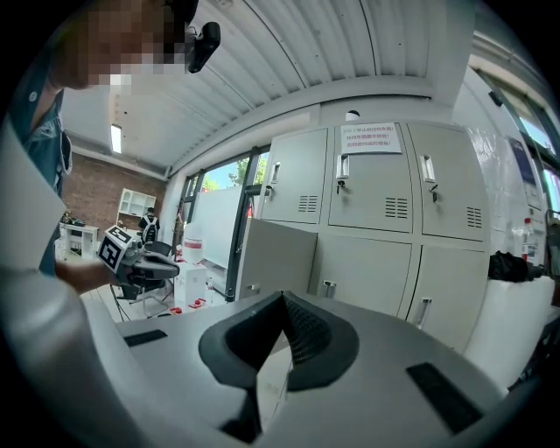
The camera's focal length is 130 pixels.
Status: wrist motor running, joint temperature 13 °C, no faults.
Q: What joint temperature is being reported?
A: The joint temperature is 13 °C.
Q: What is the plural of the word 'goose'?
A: Geese
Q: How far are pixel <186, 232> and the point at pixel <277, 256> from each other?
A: 5.0 feet
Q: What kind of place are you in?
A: I'm indoors, in a bright room with a white corrugated ceiling and large windows.
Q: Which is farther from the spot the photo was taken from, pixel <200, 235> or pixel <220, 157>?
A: pixel <220, 157>
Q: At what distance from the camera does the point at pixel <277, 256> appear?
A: 1.1 feet
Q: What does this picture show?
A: It shows a fisheye view past dark gripper jaws toward a bank of pale grey metal lockers, with a person holding a handheld device on the left.
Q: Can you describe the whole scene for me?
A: A bank of pale grey metal lockers with a paper notice on it stands in front of my gripper, and one of the lower doors appears to be swung open. On the left, a person with a pixelated face is holding a device with black-and-white markers on it. Behind them are a brick wall, white shelving and tall windows, and more windows are on the right.
